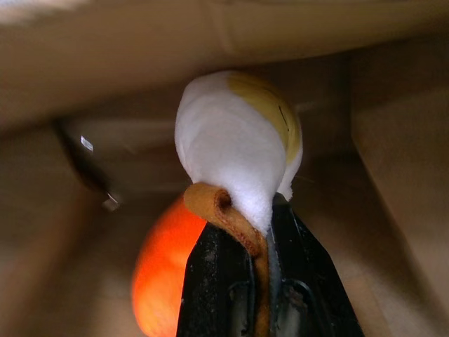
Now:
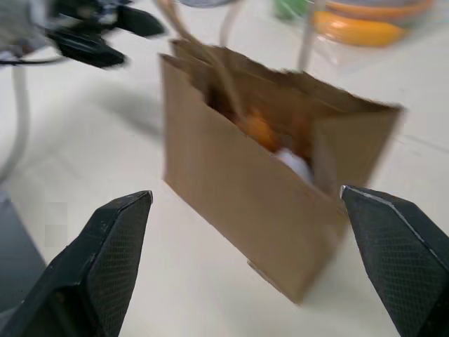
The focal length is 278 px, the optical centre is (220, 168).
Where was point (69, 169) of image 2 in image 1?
out of view
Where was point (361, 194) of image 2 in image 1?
on the gripper
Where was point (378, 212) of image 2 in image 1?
on the gripper
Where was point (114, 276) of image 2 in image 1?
on the gripper
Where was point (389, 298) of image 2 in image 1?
on the gripper
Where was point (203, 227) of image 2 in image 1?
out of view
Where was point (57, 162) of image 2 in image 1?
out of view
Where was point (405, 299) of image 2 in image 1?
on the gripper
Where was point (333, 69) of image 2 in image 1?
out of view
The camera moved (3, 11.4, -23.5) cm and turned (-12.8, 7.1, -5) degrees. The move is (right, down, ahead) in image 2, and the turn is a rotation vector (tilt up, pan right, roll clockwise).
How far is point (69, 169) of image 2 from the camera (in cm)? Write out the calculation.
Match in image 1: out of view, so can't triangulate
Depth ≈ 35.2 cm
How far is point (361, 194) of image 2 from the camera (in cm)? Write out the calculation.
Match in image 1: it moves with the camera, so can't triangulate
Depth ≈ 8.9 cm
